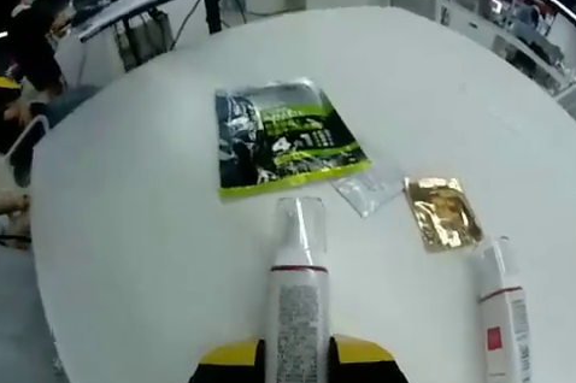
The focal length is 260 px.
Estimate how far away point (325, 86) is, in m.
0.267
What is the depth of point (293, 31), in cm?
37.8
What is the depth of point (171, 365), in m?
0.126
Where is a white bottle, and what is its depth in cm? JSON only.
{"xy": [298, 310], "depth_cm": 10.6}
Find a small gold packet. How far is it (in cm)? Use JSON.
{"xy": [448, 225], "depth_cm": 17.6}
